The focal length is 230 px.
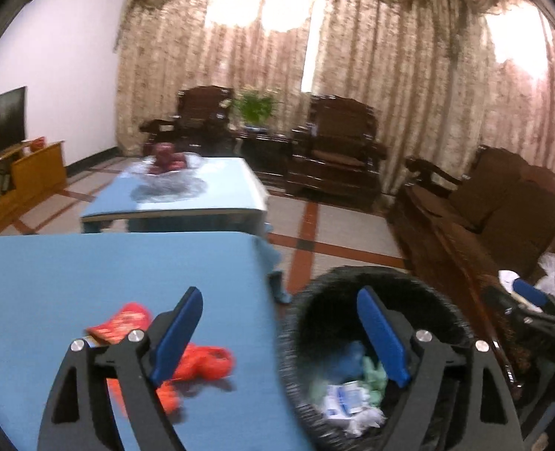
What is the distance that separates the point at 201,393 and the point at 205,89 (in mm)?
2867

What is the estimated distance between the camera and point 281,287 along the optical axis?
2.973 ft

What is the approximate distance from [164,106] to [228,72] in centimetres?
105.8

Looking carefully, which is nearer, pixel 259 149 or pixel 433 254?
pixel 433 254

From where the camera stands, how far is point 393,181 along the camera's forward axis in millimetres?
2471

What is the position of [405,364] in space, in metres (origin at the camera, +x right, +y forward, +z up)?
(0.043, 0.057, -0.046)

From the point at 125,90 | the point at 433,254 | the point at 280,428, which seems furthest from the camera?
the point at 125,90

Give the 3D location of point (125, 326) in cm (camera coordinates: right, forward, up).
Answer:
(-17.7, 20.3, -11.5)

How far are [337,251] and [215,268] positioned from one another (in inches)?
41.53

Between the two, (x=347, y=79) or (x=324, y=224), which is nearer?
(x=324, y=224)

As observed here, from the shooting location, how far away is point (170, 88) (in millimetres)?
2458

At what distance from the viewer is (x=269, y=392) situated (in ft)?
0.672

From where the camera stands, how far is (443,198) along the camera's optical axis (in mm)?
1493

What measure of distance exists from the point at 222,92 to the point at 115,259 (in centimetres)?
250.6

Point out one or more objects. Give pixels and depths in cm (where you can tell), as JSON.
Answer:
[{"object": "red net", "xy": [201, 363]}, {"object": "blue bench", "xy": [93, 270], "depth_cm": 31.8}]

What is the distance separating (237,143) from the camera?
2.342m

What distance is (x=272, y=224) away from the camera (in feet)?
5.056

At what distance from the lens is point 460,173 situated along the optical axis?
1765mm
